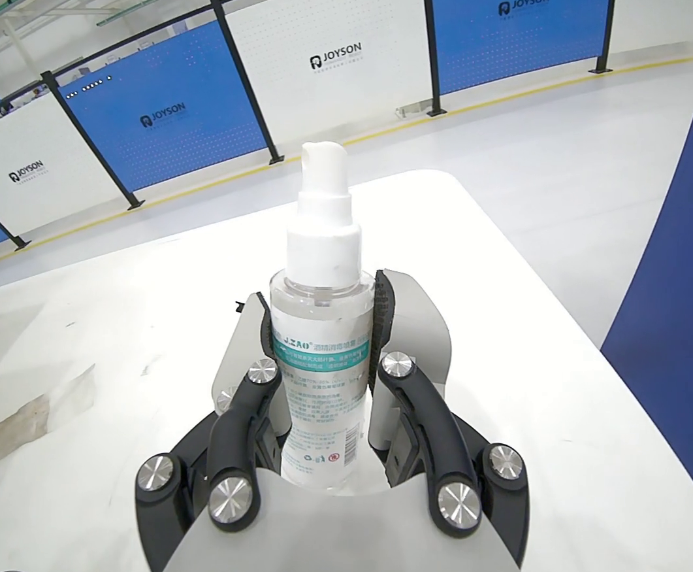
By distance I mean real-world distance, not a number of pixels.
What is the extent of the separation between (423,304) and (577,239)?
57.31 inches

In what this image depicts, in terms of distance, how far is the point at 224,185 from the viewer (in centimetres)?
269.5

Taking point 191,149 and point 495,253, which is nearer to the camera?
point 495,253

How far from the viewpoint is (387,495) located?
0.060 meters

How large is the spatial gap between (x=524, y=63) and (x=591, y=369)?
11.225 ft

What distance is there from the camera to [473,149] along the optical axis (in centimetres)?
202.8

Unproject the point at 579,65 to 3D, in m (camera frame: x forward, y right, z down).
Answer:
(2.596, 2.081, -1.990)

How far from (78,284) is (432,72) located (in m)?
2.993

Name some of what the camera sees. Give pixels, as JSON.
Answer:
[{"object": "clear spray bottle", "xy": [321, 358]}]

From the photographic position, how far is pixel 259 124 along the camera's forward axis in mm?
2683

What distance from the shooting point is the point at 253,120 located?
2664 mm

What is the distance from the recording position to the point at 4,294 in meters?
0.437

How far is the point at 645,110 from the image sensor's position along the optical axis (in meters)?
1.897

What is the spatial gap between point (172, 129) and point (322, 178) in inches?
126.56

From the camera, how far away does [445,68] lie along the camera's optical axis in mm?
2561

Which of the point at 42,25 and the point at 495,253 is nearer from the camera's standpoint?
the point at 495,253

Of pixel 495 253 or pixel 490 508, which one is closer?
pixel 490 508

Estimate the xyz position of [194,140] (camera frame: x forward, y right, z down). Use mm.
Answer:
(2718, -1343, -1245)
